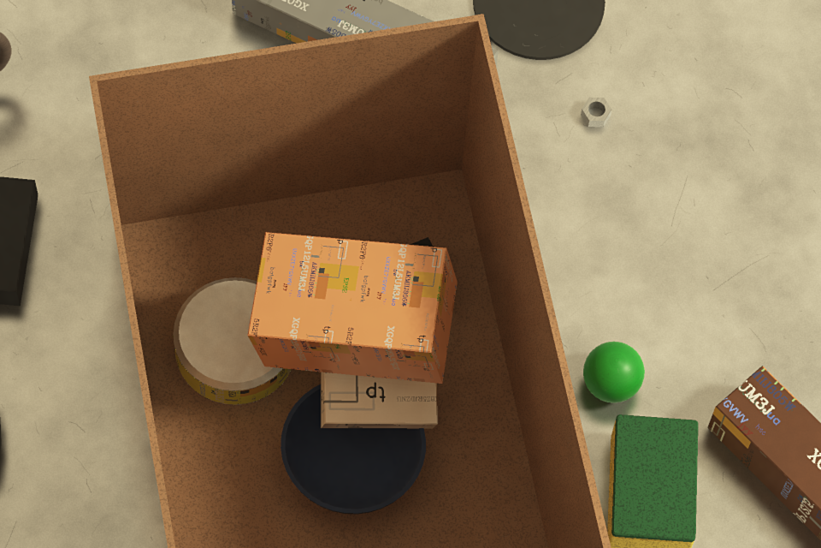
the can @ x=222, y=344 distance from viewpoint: 1.81 m
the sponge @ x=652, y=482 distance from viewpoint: 1.78 m
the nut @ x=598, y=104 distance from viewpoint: 1.93 m
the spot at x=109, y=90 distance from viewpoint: 1.70 m
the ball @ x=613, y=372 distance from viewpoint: 1.81 m
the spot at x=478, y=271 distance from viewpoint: 1.88 m
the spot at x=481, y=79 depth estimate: 1.74 m
